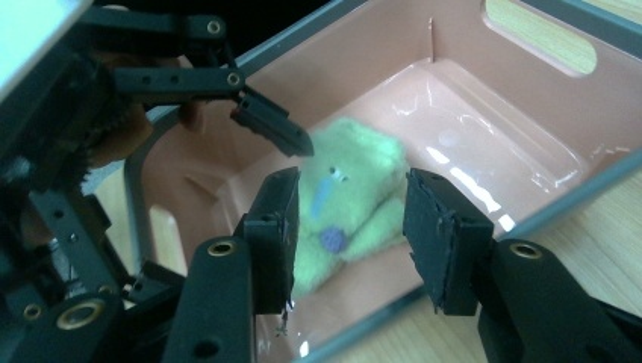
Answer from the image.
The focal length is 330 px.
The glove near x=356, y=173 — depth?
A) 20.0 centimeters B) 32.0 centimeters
A
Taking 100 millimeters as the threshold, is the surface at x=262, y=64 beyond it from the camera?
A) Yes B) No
A
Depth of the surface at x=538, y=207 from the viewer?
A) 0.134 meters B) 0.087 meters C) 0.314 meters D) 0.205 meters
D
